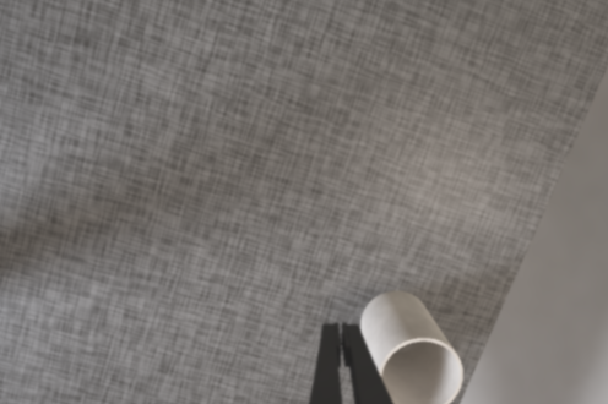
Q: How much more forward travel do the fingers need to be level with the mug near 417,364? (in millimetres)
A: About 330 millimetres, forward only.
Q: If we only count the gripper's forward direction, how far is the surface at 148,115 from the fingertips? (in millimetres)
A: 351 millimetres.
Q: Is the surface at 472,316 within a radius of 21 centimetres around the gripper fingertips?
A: no
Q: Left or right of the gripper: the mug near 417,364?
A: Confirmed: right.
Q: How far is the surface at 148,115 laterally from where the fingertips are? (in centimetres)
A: Just about 18.2 centimetres to the left.
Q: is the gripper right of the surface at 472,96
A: no
